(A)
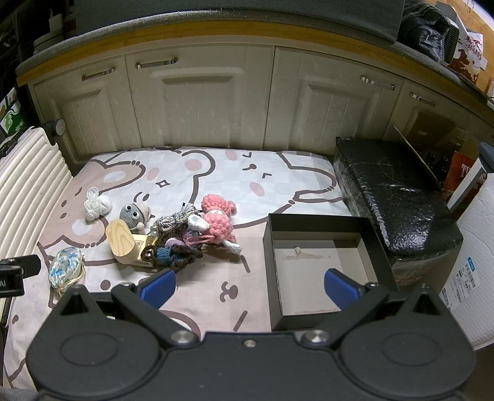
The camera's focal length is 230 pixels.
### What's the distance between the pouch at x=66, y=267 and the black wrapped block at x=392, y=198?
64.0 centimeters

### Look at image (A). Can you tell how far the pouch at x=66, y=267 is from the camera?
29.7 centimeters

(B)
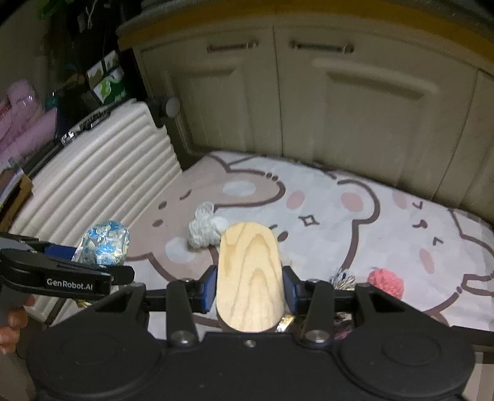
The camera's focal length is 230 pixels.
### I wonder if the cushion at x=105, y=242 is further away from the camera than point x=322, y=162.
nope

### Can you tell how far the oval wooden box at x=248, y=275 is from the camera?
12.6 centimeters

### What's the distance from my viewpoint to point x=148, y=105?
38.8 centimeters

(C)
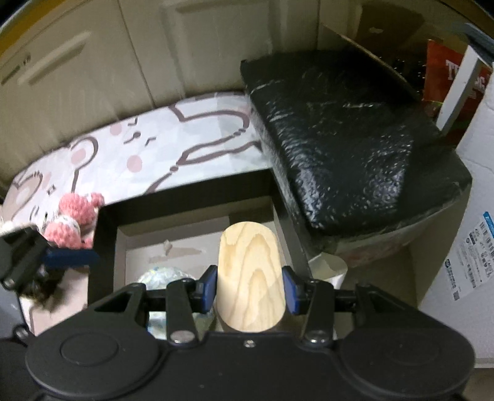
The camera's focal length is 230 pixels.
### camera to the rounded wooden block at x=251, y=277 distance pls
12.6 centimeters

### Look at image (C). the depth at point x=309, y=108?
25.6 centimeters

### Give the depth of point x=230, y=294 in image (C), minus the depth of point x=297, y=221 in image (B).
-25.3 centimeters

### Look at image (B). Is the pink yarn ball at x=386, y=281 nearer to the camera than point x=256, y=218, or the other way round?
the pink yarn ball at x=386, y=281

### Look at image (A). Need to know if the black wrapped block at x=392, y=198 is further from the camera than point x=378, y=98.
nope

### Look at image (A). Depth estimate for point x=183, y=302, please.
32.2 centimeters

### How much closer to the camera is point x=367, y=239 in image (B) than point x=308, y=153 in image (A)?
28.3 centimeters

